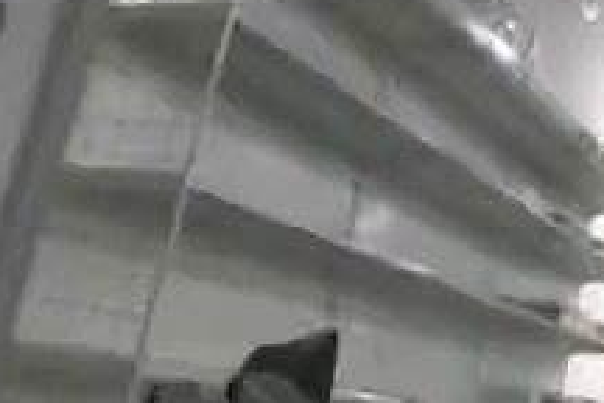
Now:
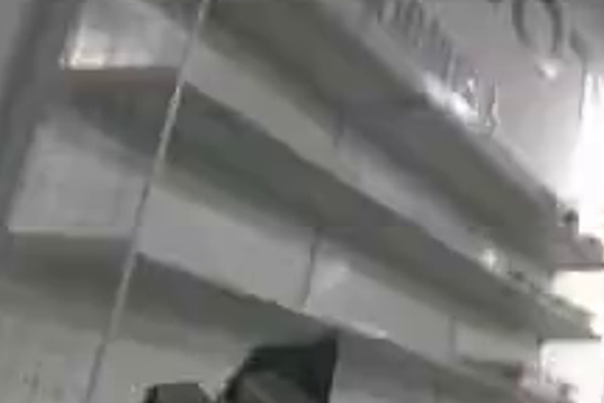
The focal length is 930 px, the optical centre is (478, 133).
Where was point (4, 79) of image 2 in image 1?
[57, 16]
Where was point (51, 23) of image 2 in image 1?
out of view
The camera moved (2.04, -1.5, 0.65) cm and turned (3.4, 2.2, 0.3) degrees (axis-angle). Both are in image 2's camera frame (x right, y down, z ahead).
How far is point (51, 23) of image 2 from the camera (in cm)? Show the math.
Match in image 1: out of view, so can't triangulate
Estimated depth ≈ 185.7 cm
